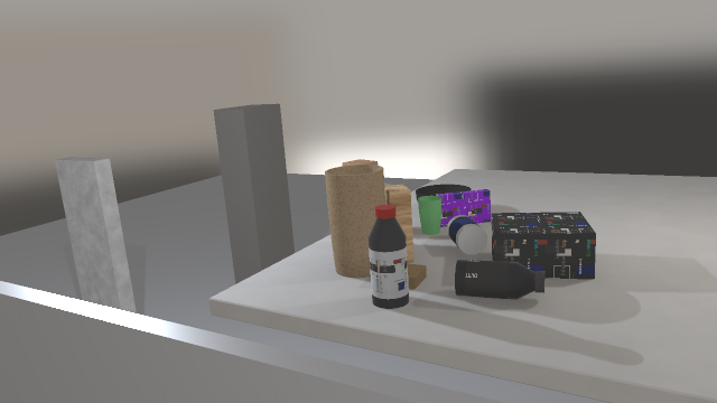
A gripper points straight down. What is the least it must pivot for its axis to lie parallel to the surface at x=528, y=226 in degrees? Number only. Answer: 90
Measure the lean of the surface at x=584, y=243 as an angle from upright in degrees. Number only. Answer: 0
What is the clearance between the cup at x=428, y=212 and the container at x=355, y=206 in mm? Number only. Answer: 164
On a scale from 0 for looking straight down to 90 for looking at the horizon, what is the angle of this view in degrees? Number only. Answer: 77
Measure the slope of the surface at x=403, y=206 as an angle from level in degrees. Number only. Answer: 90
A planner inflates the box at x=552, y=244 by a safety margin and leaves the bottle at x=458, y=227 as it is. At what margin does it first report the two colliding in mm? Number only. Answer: 7
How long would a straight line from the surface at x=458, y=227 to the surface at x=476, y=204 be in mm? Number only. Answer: 190
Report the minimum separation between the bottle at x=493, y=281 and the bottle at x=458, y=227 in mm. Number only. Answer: 143
